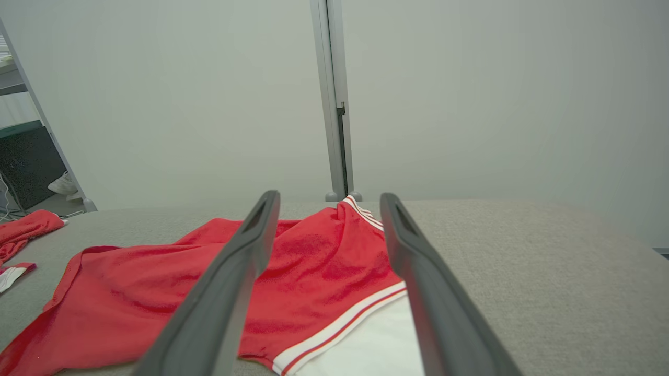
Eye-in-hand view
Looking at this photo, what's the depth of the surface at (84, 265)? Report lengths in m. 0.285 m.
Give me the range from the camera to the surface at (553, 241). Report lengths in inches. 12.2 in.
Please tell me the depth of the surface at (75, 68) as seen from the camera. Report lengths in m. 0.722 m.
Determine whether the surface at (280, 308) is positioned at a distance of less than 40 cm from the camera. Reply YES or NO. YES.
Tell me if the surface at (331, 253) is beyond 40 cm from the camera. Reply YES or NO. NO.
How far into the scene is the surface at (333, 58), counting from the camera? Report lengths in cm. 60.8 cm.
